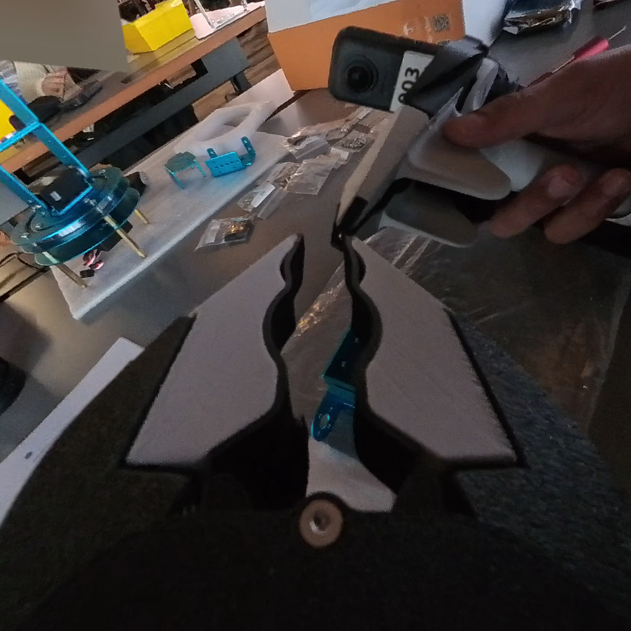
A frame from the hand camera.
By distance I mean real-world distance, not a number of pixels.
The Euclidean distance from the point at column 607, row 593 to the point at column 387, row 126 measures 160 mm.
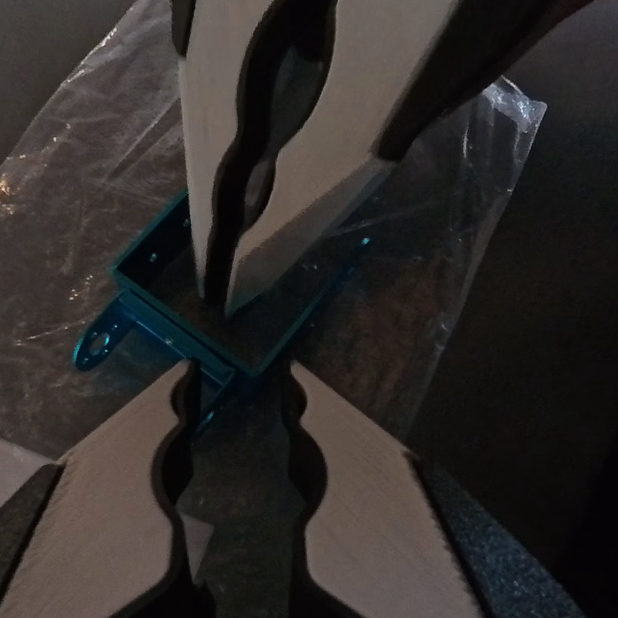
The Euclidean distance from the point at column 60, row 527 to the point at column 251, row 376 measures 74 mm.
